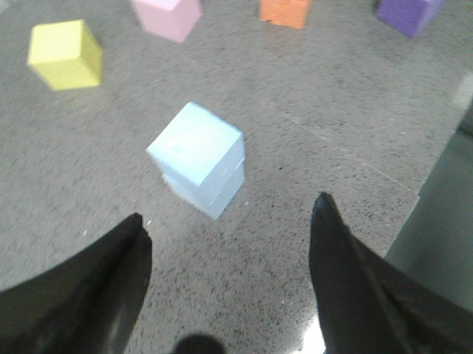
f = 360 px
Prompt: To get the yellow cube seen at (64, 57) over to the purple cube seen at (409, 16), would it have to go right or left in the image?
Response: right

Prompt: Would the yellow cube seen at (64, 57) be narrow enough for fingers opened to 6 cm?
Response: no

